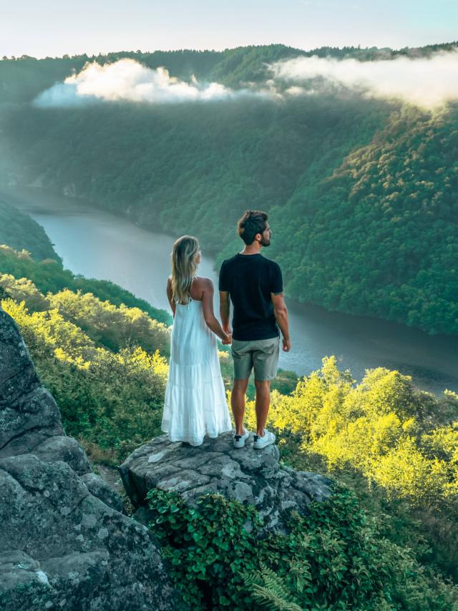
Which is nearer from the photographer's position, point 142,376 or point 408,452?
point 142,376

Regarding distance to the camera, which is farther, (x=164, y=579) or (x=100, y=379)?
(x=100, y=379)

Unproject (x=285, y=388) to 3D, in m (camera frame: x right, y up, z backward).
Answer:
(5.09, -7.49, -50.69)

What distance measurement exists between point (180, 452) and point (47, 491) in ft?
6.76

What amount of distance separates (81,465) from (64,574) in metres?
1.50

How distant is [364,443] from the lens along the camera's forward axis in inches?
1005

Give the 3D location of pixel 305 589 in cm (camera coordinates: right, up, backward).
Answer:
(73, -273, -538)

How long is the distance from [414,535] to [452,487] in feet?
32.4

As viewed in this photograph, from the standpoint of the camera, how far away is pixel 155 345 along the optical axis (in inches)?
1580

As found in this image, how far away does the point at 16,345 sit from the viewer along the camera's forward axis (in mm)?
6316

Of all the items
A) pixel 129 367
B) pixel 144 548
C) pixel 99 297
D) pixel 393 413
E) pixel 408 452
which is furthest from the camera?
pixel 99 297

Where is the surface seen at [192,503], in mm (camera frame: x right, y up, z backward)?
(-366, -2003, -5660)

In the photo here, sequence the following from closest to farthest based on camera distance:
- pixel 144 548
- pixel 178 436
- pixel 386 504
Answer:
pixel 144 548 → pixel 178 436 → pixel 386 504

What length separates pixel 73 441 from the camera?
19.5ft

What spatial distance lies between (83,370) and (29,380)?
7.20 meters

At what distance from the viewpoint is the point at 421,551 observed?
10.0 meters

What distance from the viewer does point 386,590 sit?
237 inches

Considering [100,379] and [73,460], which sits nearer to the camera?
[73,460]

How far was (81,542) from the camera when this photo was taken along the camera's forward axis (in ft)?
15.6

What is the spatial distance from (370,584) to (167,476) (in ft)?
7.79

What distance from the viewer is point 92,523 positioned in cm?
487

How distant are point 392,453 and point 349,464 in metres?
6.34

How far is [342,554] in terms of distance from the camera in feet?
18.8
